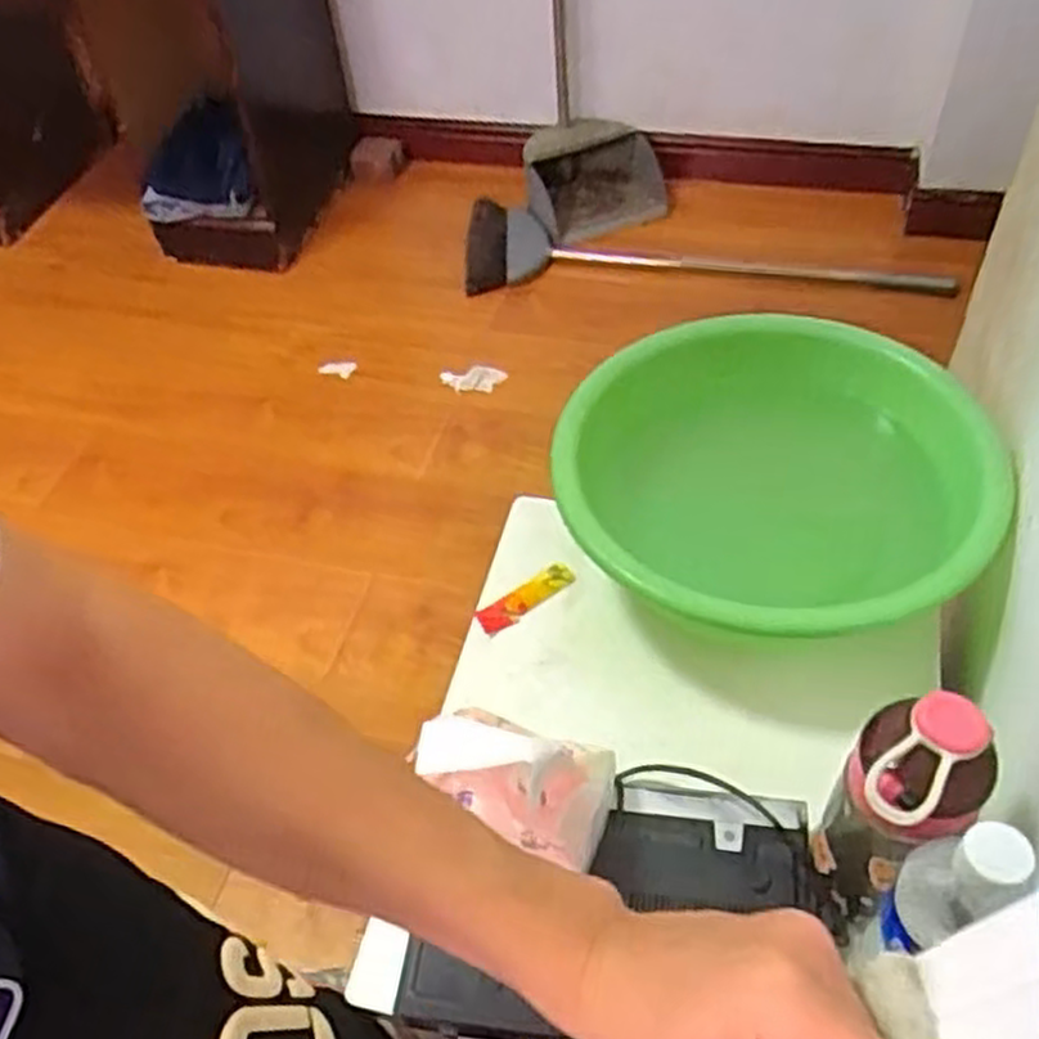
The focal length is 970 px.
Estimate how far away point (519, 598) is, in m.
0.832
